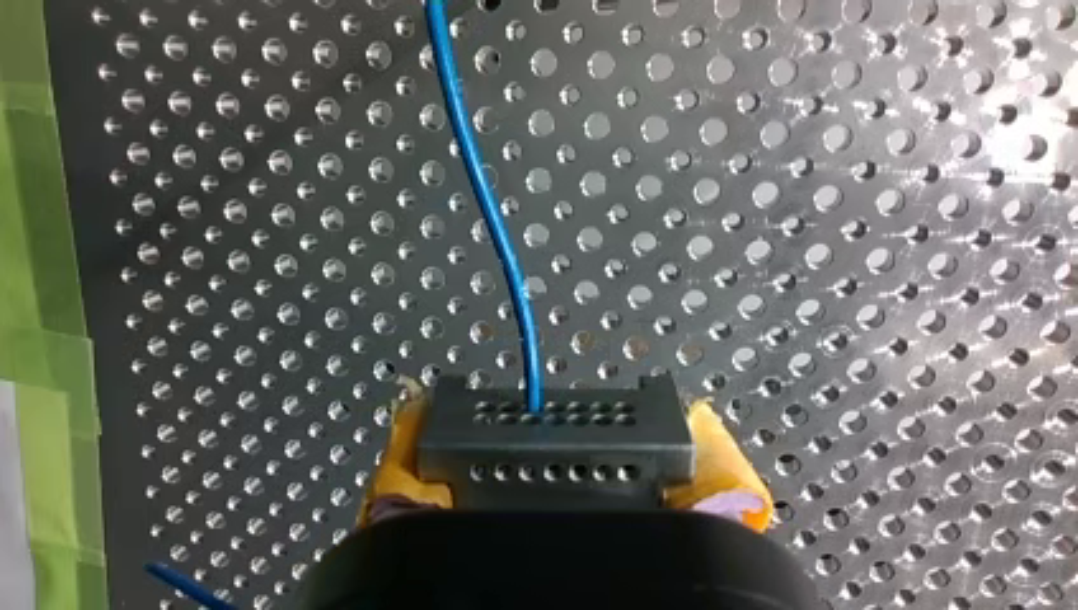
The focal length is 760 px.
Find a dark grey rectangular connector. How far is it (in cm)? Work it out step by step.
Position in the image: (586, 456)
Edge pixels: (420, 443), (690, 443)
Size in the image = 690 - 420 = 270 px
Actual size ≈ 4.4 cm
Distance from the camera = focal length · actual size / size in the image = 760 · 4.4 / 270 = 12.4 cm
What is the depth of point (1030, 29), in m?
0.237
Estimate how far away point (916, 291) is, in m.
0.265
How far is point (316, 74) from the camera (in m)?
0.281
